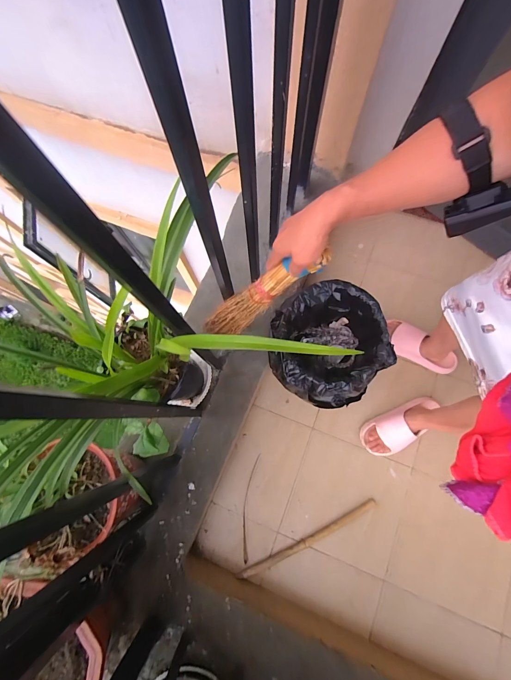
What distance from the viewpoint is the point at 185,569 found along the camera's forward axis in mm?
737

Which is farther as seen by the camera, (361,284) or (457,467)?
(361,284)

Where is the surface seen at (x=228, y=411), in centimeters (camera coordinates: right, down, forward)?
(-7.6, 19.8, 80.5)

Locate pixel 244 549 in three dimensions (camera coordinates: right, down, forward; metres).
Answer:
(-0.030, 0.582, 0.807)

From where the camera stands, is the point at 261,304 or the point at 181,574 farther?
the point at 181,574

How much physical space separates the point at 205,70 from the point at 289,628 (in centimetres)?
147.8

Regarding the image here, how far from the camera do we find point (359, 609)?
0.753 meters

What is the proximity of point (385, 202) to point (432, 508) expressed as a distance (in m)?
0.861

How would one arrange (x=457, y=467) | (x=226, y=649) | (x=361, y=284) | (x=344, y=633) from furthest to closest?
(x=361, y=284) → (x=344, y=633) → (x=226, y=649) → (x=457, y=467)

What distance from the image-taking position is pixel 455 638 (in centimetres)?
74.0

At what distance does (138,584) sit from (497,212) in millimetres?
944

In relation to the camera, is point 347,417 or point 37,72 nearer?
point 347,417

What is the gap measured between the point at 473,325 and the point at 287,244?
1.349 ft

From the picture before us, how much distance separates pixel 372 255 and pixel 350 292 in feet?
1.329

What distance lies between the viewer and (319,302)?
732 mm

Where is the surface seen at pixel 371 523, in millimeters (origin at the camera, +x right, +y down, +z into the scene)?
(319, 508, 810)

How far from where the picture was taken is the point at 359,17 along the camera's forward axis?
23.74 inches

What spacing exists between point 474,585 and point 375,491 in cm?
33.4

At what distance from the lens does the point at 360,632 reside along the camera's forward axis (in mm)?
733

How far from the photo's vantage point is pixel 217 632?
0.663 metres

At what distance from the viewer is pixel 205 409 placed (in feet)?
2.542

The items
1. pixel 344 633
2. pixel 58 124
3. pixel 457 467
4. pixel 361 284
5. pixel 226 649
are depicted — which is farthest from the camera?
pixel 58 124

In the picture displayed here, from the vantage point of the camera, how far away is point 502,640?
729 mm
